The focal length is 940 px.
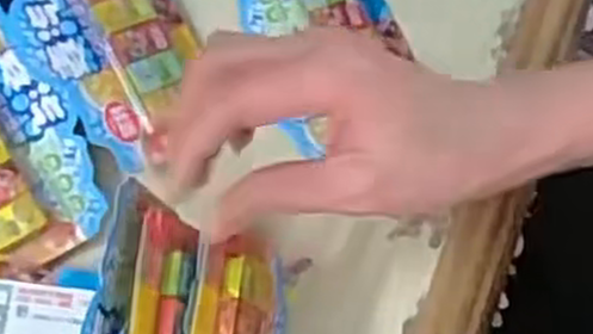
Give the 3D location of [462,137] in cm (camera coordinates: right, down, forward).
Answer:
(5.7, -1.0, 33.3)

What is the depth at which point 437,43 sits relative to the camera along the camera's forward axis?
462mm

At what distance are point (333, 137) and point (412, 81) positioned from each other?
0.034m

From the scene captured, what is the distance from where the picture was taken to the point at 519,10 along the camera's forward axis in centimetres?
46.9

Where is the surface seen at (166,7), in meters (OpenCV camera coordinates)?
(-0.063, -0.077, 0.451)

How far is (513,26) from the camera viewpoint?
0.464m

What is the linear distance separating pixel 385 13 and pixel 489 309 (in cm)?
15.3

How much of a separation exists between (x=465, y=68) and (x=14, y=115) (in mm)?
212

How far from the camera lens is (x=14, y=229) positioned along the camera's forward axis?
1.306 ft

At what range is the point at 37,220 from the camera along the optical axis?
0.400 meters

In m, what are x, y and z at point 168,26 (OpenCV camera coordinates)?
(-0.060, -0.066, 0.443)

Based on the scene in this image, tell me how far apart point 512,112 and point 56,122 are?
7.84 inches

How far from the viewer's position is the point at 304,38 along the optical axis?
33.3 centimetres

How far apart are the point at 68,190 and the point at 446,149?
0.567 feet

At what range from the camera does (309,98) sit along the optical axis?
320mm

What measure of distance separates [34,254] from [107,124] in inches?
2.59

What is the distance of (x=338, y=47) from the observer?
0.325 meters

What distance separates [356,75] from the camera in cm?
32.1
